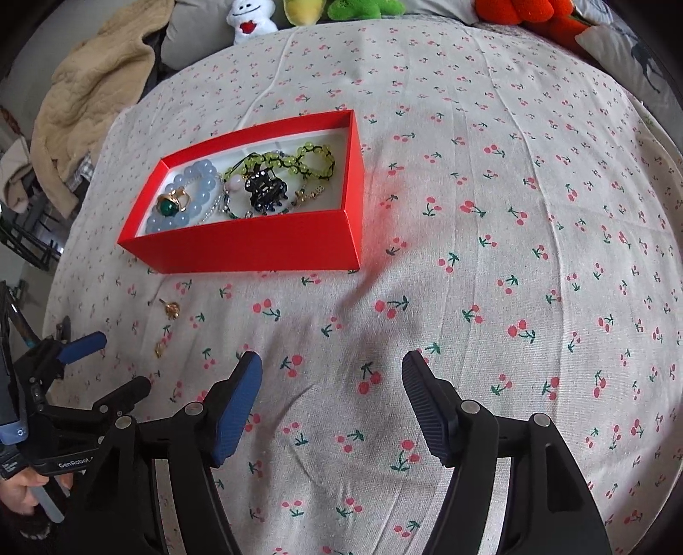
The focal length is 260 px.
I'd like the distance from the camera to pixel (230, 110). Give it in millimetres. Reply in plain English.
Measured from the camera, pixel (230, 110) is 274 millimeters away.
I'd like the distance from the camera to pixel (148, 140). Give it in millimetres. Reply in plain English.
Measured from the camera, pixel (148, 140) is 330 millimeters away.
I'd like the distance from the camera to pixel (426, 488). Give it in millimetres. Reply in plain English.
Measured from the camera, pixel (426, 488) is 97 millimeters away.
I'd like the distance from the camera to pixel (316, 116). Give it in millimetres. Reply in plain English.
Measured from the camera, pixel (316, 116) is 151 millimeters away.
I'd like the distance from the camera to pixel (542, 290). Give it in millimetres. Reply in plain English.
Measured from the camera, pixel (542, 290) is 124 millimeters away.
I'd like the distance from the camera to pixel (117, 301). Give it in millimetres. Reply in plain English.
Measured from the camera, pixel (117, 301) is 201 millimeters away.
